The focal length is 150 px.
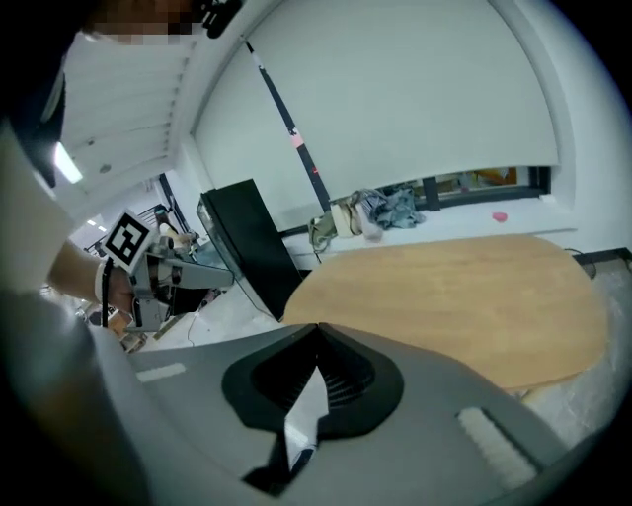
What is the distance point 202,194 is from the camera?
0.736m

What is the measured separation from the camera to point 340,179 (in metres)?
1.107

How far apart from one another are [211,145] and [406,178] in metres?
2.354

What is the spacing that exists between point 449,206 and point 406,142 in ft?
1.675

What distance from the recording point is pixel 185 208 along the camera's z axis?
2.717 metres

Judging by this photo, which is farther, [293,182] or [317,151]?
[293,182]

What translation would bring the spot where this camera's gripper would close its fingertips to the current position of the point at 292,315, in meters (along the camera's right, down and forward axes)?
(-0.076, 0.165, 0.359)

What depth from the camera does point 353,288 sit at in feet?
1.553

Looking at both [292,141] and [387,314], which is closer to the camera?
[387,314]

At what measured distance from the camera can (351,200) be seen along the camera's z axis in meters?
0.937

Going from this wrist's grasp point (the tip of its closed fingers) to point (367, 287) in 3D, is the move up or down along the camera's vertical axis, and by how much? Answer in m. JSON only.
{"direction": "down", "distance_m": 0.064}

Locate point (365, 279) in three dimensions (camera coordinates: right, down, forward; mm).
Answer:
(163, 99, 488)

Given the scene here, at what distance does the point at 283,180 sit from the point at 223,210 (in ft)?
2.236

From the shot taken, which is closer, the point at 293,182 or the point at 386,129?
the point at 386,129

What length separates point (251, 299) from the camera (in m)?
1.273

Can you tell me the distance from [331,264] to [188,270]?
0.569 m

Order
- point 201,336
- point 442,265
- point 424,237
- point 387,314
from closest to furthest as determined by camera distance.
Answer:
point 387,314 < point 442,265 < point 424,237 < point 201,336

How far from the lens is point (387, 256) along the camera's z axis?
0.547m

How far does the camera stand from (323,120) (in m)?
0.878

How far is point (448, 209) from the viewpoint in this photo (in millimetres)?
777

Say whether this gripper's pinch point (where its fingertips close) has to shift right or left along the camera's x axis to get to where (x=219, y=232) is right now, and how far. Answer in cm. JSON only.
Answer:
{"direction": "left", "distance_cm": 60.5}

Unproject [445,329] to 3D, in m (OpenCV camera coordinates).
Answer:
(0.263, 0.164, 0.228)

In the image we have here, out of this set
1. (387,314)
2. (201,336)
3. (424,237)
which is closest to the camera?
(387,314)

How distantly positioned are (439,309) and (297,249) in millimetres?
1224

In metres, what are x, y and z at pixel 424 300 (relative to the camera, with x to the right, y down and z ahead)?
(0.264, 0.127, 0.315)

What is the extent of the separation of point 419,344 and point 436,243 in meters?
0.402

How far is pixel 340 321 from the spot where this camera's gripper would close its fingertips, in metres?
0.310
